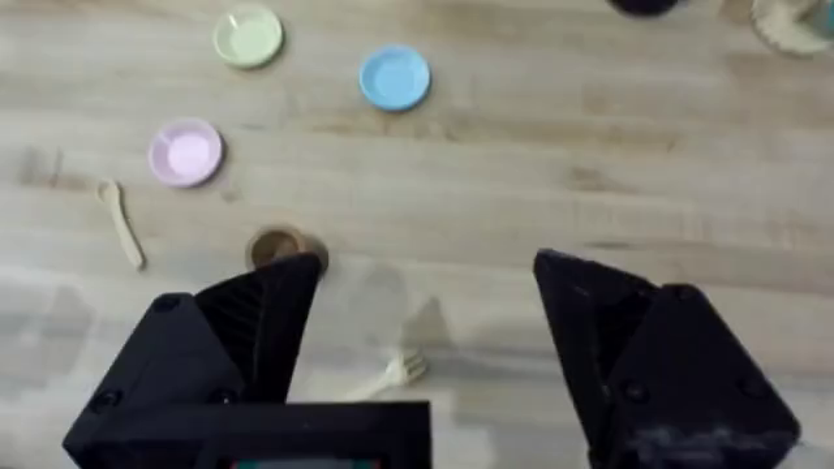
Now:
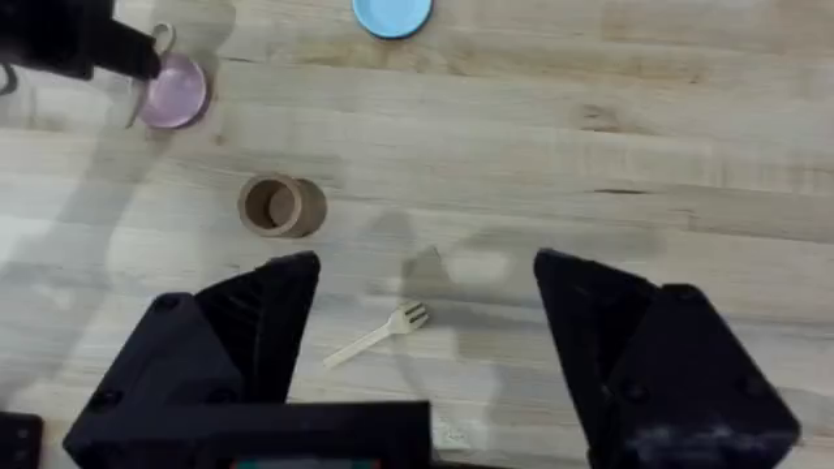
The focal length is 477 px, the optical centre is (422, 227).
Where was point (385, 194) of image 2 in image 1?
[385, 248]
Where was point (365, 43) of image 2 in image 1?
[369, 114]
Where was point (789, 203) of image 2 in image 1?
[770, 258]
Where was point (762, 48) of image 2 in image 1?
[729, 119]
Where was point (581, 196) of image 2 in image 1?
[573, 250]
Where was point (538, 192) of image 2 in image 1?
[532, 246]
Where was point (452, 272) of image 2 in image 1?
[451, 324]
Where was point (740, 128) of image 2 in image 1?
[717, 188]
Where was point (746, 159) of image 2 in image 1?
[725, 216]
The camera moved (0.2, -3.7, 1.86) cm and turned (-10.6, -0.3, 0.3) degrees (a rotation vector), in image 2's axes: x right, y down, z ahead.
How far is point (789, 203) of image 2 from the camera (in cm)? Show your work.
In image 1: (770, 258)
Lens distortion: small
With the camera's turn undone = (770, 258) rotated by (10.6, 0.3, -0.3) degrees = (776, 168)
Shift in y = 168 − 203 = -35 px
Pixels from centre = 168 − 227 = -59 px
Depth = (focal length × move down − pixels from centre × move ahead) / shift = (477 × (-3.7) − (-59) × 1.86) / (-35) = (-1764.9 − (-109.74)) / (-35) = -1655.16 / (-35) = 47.3 cm
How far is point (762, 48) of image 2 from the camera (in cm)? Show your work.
In image 1: (729, 119)
Lens distortion: small
With the camera's turn undone = (729, 119) rotated by (10.6, 0.3, -0.3) degrees = (751, 19)
Shift in y = 19 − 48 = -29 px
Pixels from centre = 19 − 227 = -208 px
Depth = (focal length × move down − pixels from centre × move ahead) / shift = (477 × (-3.7) − (-208) × 1.86) / (-29) = (-1764.9 − (-386.88)) / (-29) = -1378.02 / (-29) = 47.5 cm
